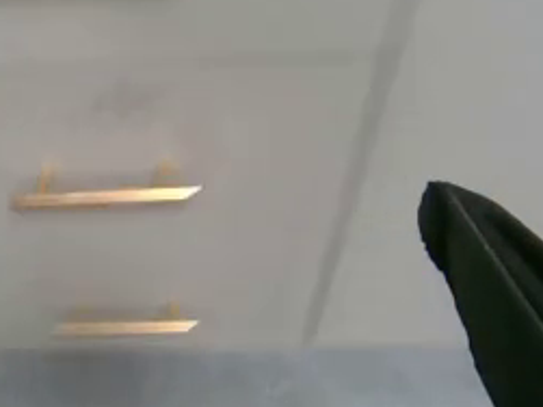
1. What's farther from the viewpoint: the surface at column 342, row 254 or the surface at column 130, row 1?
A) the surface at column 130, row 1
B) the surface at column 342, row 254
B) the surface at column 342, row 254
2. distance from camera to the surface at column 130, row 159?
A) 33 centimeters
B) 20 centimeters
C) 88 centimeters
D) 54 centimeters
D) 54 centimeters
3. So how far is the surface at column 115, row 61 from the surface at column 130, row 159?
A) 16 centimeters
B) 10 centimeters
B) 10 centimeters
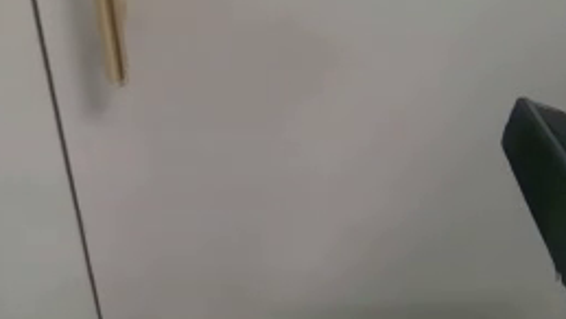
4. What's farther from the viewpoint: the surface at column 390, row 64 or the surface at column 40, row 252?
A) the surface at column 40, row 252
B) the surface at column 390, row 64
A) the surface at column 40, row 252
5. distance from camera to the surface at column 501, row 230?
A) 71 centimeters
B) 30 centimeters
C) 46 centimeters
C) 46 centimeters
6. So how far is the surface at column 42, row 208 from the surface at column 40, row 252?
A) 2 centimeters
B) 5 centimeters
B) 5 centimeters
